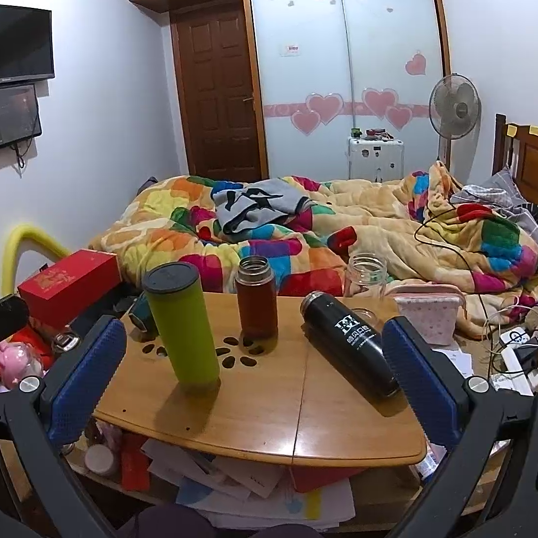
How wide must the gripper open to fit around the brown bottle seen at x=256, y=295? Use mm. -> ~58 millimeters.
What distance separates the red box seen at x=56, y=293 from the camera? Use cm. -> ~61 centimeters.
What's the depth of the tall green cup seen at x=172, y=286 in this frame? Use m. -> ~0.30 meters.
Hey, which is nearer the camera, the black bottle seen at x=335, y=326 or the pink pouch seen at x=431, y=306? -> The black bottle.
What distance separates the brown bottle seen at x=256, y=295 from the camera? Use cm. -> ~44 centimeters.
